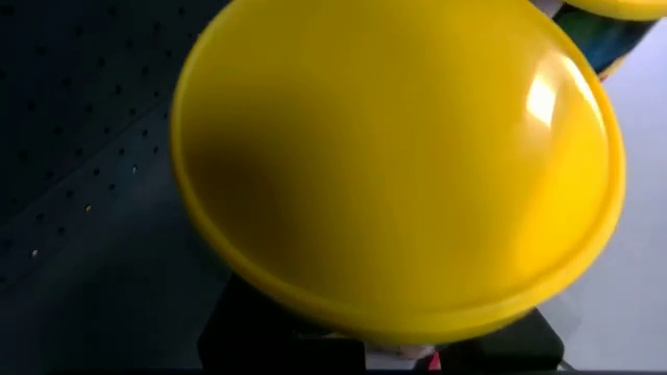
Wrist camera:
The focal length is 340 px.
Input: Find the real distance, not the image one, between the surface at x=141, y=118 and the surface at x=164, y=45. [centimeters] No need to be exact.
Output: ~7 centimeters
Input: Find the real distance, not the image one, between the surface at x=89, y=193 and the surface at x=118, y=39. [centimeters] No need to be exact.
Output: ~13 centimeters
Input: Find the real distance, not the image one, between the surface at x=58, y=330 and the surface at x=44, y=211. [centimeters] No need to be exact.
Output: ~10 centimeters
